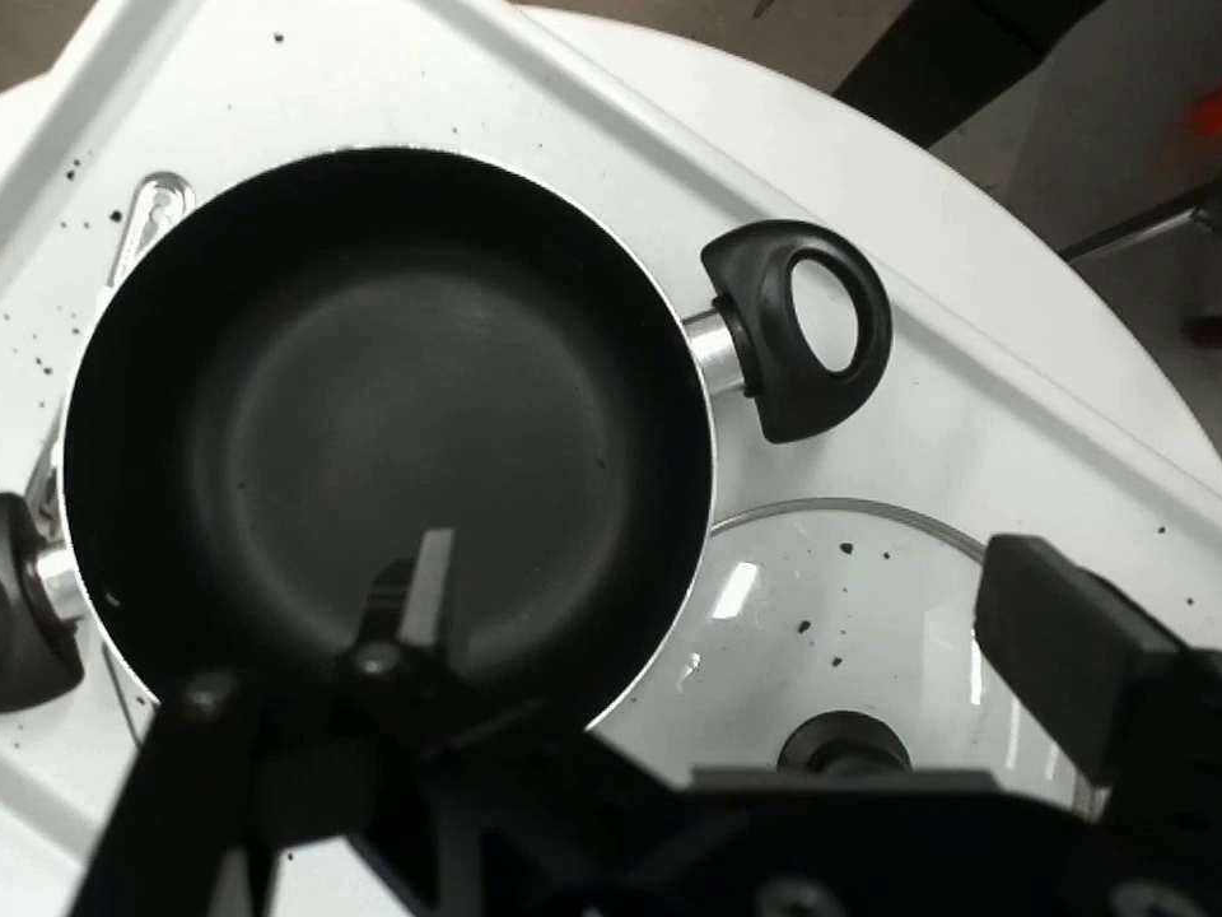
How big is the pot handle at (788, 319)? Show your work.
Real size ≈ 8.5 cm
Edge pixels: (750, 224), (831, 426)
Apparent size = √((831 − 750)² + (426 − 224)²) = 218 px
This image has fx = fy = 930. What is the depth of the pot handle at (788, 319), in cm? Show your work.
Distance from the camera = focal length × real size / apparent size = 930 × 8.5 / 218 = 36.3 cm
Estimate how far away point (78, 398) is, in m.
0.363
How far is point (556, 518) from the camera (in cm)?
46.8
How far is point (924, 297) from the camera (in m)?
0.445
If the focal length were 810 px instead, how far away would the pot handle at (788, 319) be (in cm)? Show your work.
Distance from the camera = focal length × real size / apparent size = 810 × 8.5 / 218 = 31.6 cm
